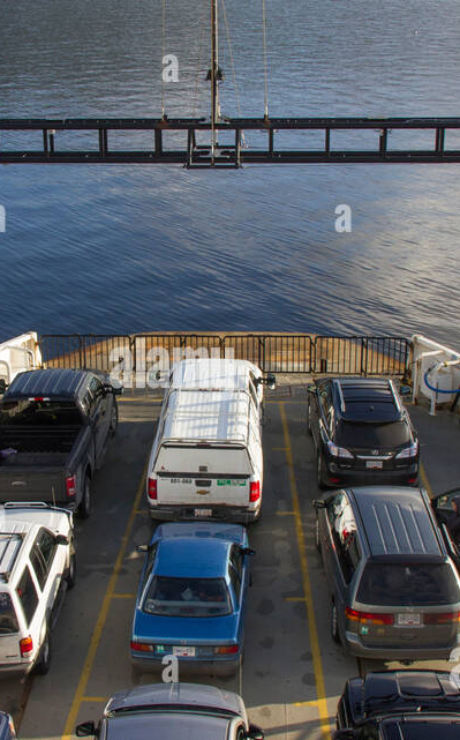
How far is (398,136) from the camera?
63.4m

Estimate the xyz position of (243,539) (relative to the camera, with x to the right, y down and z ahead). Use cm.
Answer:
(17, 215, 1348)

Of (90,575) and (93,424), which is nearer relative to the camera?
(90,575)

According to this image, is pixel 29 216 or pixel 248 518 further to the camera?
pixel 29 216

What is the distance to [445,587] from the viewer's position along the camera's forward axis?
11.6 m

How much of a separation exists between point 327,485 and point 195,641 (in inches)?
213

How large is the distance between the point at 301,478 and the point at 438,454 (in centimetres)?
265

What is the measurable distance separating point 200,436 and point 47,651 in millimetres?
3957

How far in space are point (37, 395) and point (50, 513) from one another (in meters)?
3.55

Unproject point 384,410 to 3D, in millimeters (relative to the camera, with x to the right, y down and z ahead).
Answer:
(2365, 629, 16535)

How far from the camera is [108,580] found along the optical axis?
47.1ft

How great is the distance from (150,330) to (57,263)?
9294 mm

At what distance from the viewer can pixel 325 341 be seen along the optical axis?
3134cm

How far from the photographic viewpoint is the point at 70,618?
43.9 ft

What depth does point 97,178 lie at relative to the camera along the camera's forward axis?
64.7m

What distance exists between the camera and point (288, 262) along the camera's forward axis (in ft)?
153

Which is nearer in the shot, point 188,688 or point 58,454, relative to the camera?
point 188,688

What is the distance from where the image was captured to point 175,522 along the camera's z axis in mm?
14123

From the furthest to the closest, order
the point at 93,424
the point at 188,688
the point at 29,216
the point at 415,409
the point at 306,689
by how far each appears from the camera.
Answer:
1. the point at 29,216
2. the point at 415,409
3. the point at 93,424
4. the point at 306,689
5. the point at 188,688

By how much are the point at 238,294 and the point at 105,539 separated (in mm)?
27939

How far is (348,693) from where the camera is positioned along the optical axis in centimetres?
1001

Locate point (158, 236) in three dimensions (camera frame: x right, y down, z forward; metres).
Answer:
(-3.47, -6.42, 51.65)

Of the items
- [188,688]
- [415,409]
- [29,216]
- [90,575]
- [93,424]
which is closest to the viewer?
[188,688]
